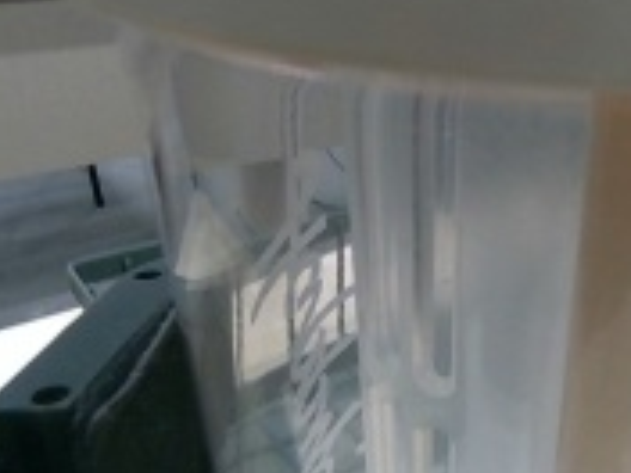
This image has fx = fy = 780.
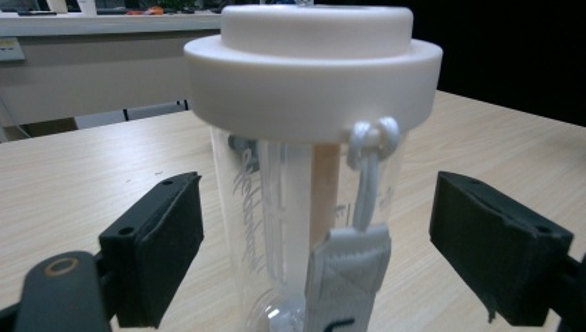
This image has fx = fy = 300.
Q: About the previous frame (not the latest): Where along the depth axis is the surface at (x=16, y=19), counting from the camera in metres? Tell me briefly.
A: About 1.54 m from the camera.
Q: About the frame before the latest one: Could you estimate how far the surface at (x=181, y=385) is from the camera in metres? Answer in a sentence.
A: It's 0.09 m away.
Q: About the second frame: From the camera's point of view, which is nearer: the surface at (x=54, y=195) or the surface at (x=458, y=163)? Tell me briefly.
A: The surface at (x=54, y=195), it seems.
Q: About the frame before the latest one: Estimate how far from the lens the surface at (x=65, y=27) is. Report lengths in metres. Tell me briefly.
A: 1.59 m from the camera.
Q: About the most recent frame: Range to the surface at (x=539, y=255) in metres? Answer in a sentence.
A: That's 0.06 m.
